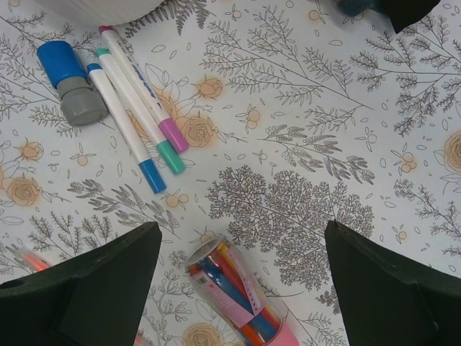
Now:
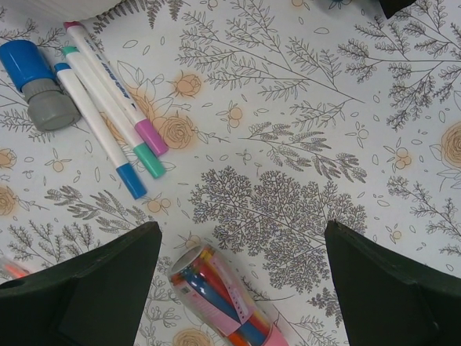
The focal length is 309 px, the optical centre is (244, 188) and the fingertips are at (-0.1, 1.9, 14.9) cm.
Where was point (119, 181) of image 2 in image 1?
[140, 176]
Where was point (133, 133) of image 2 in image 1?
[157, 131]
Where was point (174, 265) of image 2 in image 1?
[190, 258]
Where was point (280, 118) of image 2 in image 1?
[295, 122]
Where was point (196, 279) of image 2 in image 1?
[213, 270]
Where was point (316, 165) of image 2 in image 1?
[327, 167]
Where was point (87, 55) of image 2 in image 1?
[119, 56]
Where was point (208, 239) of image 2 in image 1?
[222, 235]
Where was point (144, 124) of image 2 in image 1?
[168, 122]
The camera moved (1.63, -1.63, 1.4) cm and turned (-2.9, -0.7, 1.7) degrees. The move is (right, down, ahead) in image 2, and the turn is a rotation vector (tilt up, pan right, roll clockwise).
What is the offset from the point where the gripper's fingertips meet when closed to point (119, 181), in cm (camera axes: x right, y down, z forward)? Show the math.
Match in image 1: (140, 176)
Lens distortion: small
Corrected for the turn = (140, 176) rotated by (2.9, 0.7, -1.7) degrees = (143, 163)
Shift in x = 143 − 119 = 24 px
Pixels from centre = 143 − 244 = -101 px
Depth = (focal length × move right − pixels from centre × move ahead) ÷ shift = (309 × 1.63 − (-101) × 1.4) ÷ 24 = (503.67 − (-141.4)) ÷ 24 = 645.07 ÷ 24 = 26.9 cm
Right of the camera = (x − centre x) × depth ÷ focal length = (119 − 244) × 26.9 ÷ 309 = -10.9 cm
Down from the camera = (y − centre y) × depth ÷ focal length = (181 − 188) × 26.9 ÷ 309 = -0.6 cm
Offset = (right, down, depth) − fingertips = (-10.9, -0.6, 26.9) − (-0.1, 1.9, 14.9) = (-10.8, -2.5, 12.0) cm
Between the fingers? no
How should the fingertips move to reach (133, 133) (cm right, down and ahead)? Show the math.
Match in image 1: (157, 131)
Lens distortion: small
Corrected for the turn = (157, 131) rotated by (2.9, 0.7, -1.7) degrees = (158, 117)
Shift in x = 158 − 133 = 25 px
Pixels from centre = 158 − 244 = -86 px
Depth = (focal length × move right − pixels from centre × move ahead) ÷ shift = (309 × 1.63 − (-86) × 1.4) ÷ 25 = (503.67 − (-120.4)) ÷ 25 = 624.07 ÷ 25 = 25.0 cm
Right of the camera = (x − centre x) × depth ÷ focal length = (133 − 244) × 25.0 ÷ 309 = -9.0 cm
Down from the camera = (y − centre y) × depth ÷ focal length = (133 − 188) × 25.0 ÷ 309 = -4.4 cm
Offset = (right, down, depth) − fingertips = (-9.0, -4.4, 25.0) − (-0.1, 1.9, 14.9) = (-8.9, -6.3, 10.1) cm
Between the fingers? no
